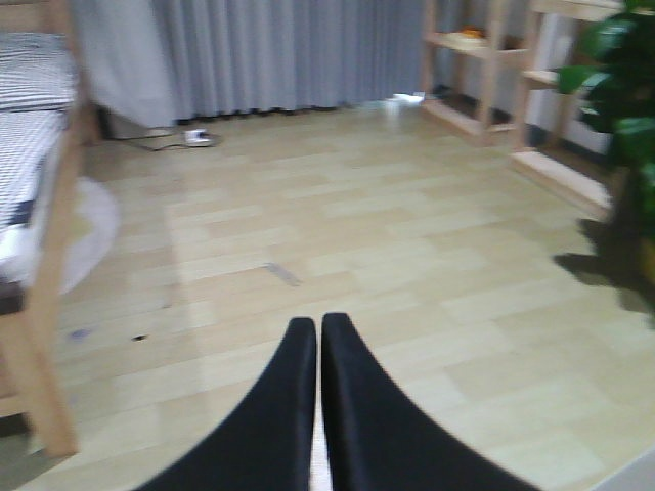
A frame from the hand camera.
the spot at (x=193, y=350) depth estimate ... 1.426 meters
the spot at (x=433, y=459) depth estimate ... 0.065 meters
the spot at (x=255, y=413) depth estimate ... 0.078 meters
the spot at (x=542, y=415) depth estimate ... 1.251 meters
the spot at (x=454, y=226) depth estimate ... 2.051 meters
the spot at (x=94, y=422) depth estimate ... 1.210 meters
